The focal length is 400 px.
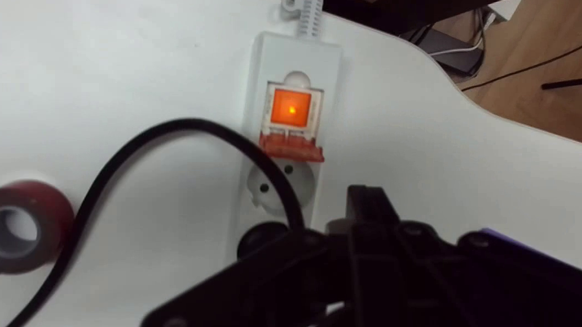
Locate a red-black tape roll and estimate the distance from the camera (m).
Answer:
(15, 227), 0.235 m

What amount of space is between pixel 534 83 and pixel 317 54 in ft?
3.488

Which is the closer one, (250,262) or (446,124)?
(250,262)

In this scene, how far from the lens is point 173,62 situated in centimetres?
24.8

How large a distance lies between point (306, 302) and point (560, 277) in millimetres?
69

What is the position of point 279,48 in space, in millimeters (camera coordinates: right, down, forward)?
(-7, -71, 250)

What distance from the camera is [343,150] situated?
0.906 feet

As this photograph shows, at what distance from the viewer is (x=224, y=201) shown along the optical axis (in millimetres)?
268

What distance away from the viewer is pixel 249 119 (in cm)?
25.7

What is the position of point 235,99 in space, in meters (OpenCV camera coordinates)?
(-0.035, -0.041, 0.258)

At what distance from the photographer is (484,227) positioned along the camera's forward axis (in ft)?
1.005

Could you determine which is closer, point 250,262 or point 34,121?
point 250,262

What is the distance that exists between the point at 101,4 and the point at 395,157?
0.684 feet

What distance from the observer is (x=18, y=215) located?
0.234 metres

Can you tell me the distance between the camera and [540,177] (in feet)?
1.010

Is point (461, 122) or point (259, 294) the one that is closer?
point (259, 294)

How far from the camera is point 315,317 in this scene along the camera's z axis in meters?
0.121

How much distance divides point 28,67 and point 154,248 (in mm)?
131

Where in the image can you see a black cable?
[188,125]
